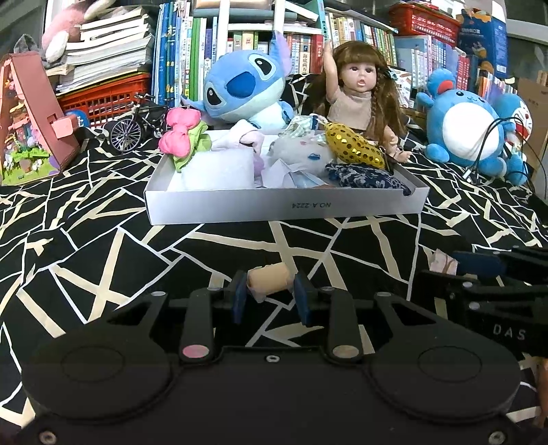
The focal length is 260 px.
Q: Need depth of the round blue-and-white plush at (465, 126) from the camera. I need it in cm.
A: 40.2 cm
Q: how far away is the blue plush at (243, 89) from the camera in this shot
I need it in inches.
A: 14.6 in
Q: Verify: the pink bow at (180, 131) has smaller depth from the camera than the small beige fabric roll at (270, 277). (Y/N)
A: N
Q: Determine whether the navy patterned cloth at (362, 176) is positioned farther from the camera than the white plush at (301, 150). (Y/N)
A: N
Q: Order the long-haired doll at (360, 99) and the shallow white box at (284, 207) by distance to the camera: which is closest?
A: the shallow white box
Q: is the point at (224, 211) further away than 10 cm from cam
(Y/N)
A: Y
